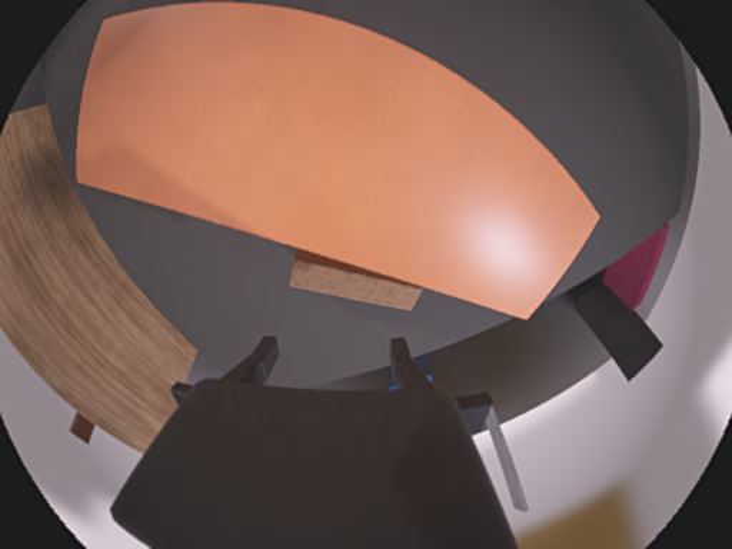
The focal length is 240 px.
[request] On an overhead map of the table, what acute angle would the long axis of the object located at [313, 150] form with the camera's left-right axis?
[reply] 23 deg.
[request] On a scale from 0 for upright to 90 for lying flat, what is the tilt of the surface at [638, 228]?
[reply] 90 deg.
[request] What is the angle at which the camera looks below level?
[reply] 55 deg.
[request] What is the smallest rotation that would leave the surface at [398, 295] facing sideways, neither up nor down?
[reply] 90 deg.
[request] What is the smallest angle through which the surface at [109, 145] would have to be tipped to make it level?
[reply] 0 deg.
